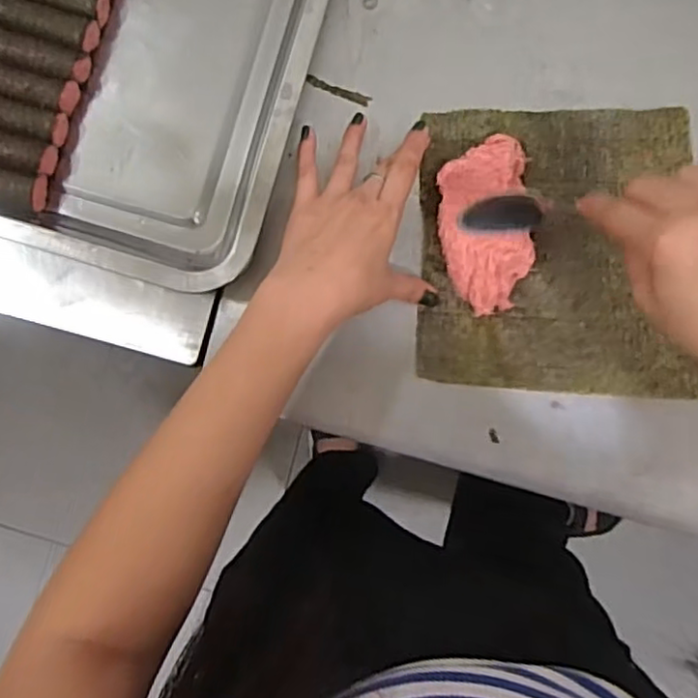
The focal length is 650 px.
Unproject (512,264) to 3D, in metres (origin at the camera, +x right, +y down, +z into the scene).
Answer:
(0.107, -0.060, 0.451)

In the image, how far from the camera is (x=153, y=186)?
455 millimetres

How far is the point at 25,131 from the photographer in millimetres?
423

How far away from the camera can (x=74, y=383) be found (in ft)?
4.696

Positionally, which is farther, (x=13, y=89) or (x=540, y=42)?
(x=540, y=42)

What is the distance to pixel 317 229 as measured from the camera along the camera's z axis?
40.2cm

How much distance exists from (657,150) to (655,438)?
0.199 m

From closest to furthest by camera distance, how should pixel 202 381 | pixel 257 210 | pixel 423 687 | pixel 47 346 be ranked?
pixel 423 687 < pixel 202 381 < pixel 257 210 < pixel 47 346

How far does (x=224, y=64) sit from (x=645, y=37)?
0.307 meters

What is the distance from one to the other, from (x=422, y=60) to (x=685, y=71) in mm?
185

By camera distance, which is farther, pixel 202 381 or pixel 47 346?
pixel 47 346

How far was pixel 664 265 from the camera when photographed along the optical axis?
12.58 inches

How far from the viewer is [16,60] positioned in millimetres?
419

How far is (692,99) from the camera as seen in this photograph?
0.473 m

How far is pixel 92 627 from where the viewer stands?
308 mm

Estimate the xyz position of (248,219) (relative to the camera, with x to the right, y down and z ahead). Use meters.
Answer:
(-0.066, -0.086, 0.413)

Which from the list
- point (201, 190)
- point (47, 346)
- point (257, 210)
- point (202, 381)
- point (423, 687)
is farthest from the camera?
point (47, 346)

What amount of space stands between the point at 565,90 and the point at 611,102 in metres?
0.033

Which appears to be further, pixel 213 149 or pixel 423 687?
pixel 213 149

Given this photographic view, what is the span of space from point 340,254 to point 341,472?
0.812 meters

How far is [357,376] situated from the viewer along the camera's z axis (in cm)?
48.3

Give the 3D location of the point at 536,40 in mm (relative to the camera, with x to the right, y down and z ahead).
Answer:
(136, -230, 472)

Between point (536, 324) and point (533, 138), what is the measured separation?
13.4 cm
